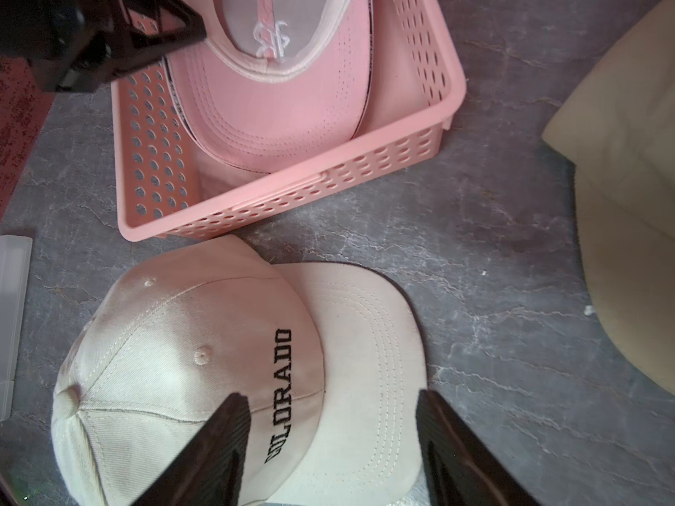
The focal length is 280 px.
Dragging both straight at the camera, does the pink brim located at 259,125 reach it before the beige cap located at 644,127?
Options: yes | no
no

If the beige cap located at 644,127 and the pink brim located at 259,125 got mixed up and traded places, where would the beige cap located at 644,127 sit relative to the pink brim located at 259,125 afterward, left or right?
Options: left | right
left

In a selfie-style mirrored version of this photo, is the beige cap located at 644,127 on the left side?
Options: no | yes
yes

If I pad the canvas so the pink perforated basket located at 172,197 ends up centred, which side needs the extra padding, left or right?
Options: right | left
left

